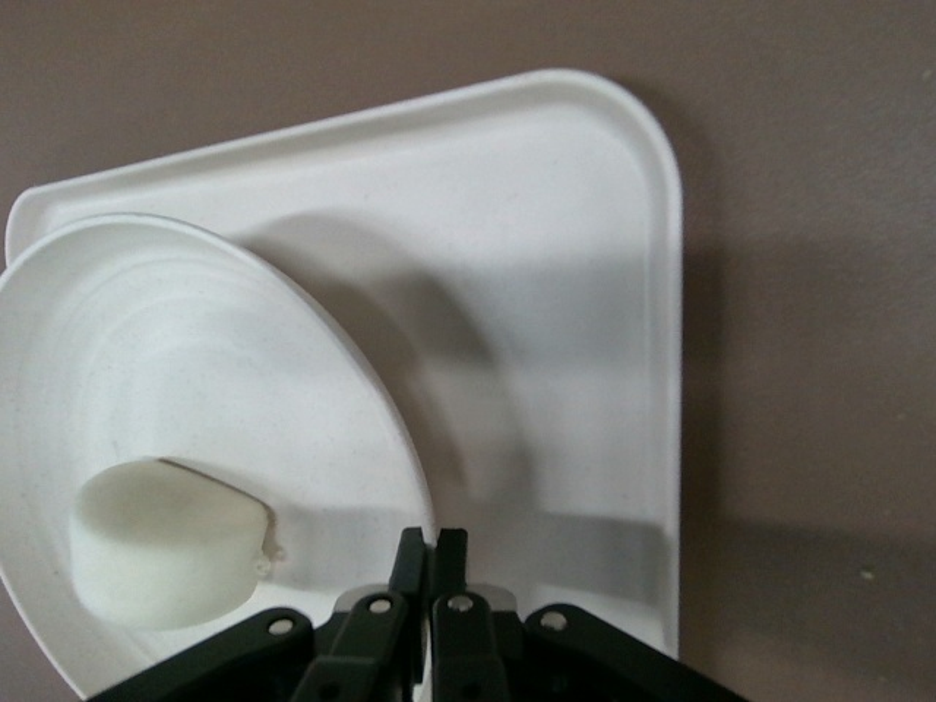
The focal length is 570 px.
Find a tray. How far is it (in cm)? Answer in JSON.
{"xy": [555, 293], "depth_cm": 15.4}
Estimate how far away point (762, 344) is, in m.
0.132
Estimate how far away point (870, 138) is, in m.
0.117
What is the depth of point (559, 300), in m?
0.154
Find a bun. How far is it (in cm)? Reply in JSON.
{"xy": [168, 565], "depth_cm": 16.9}
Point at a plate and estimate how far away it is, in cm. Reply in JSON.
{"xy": [190, 380], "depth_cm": 19.2}
